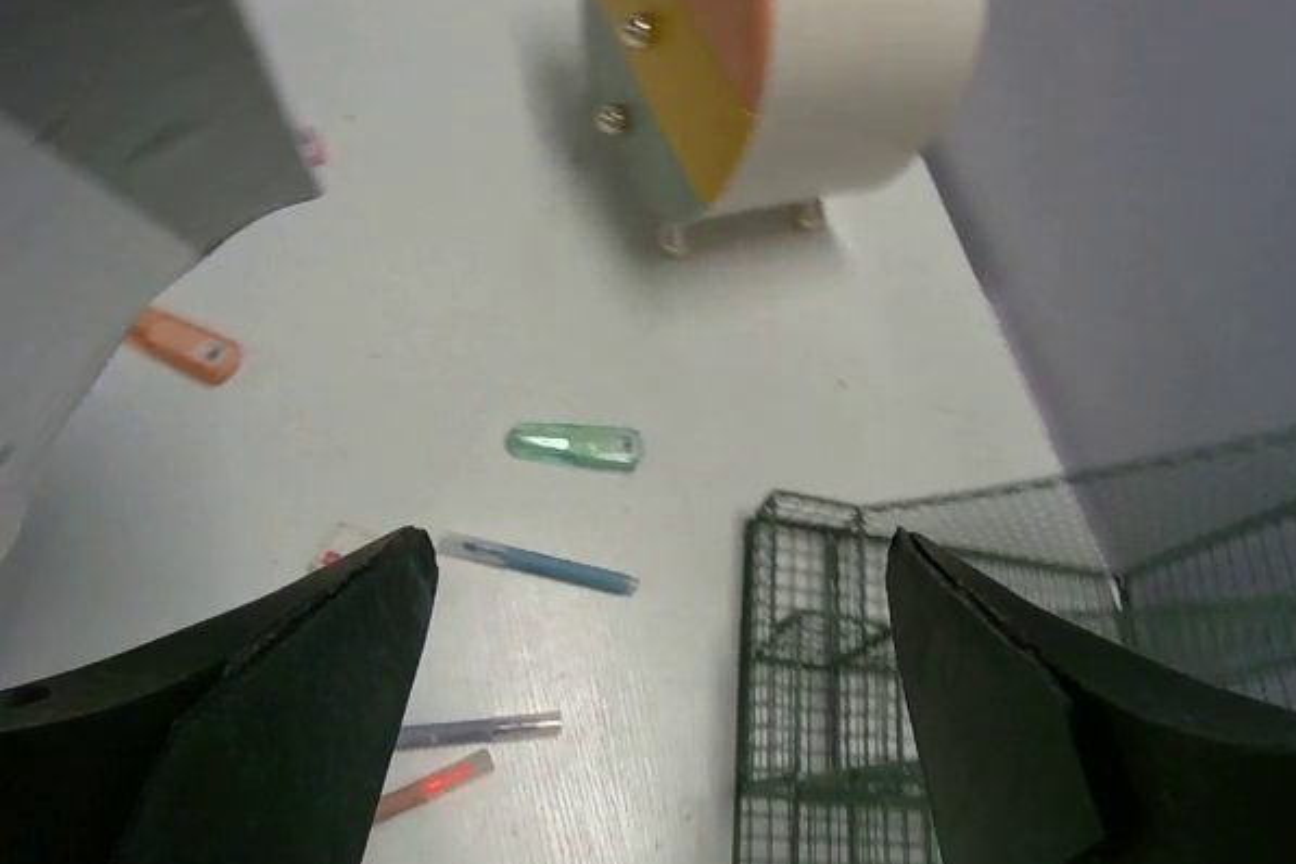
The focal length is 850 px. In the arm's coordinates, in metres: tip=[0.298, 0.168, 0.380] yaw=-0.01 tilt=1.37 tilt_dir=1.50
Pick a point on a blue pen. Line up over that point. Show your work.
Blue pen: at (539, 565)
Spot straight below the gripper: (474, 781)
Error right in the picture ≈ 0.022 m
Error up in the picture ≈ 0.123 m
Picture right, in the arm's axes = (cos(yaw), sin(yaw)) = (cos(-0.01), sin(-0.01)) = (1.000, -0.010)
Picture up, in the arm's axes = (-sin(yaw), cos(yaw)) = (0.010, 1.000)
Move = error right * picture right + error up * picture up = 0.022 * (1.000, -0.010) + 0.123 * (0.010, 1.000) = (0.023, 0.123) m
Target = tip + move = (0.298, 0.168) + (0.023, 0.123) = (0.321, 0.291) m
Length of the move = sqrt(0.023^2 + 0.123^2) = 0.125 m
Already lined up (within 0.02 m)? 0.125 >= 0.02, so no
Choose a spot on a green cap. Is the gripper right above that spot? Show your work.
Green cap: at (576, 446)
Spot straight below the gripper: (474, 781)
Error right in the picture ≈ 0.038 m
Error up in the picture ≈ 0.205 m
Picture right, in the arm's axes = (cos(yaw), sin(yaw)) = (cos(-0.01), sin(-0.01)) = (1.000, -0.010)
Picture up, in the arm's axes = (-sin(yaw), cos(yaw)) = (0.010, 1.000)
Move = error right * picture right + error up * picture up = 0.038 * (1.000, -0.010) + 0.205 * (0.010, 1.000) = (0.040, 0.205) m
Target = tip + move = (0.298, 0.168) + (0.040, 0.205) = (0.338, 0.373) m
Length of the move = sqrt(0.040^2 + 0.205^2) = 0.209 m
Lined up (within 0.02 m)? 0.209 >= 0.02, so no
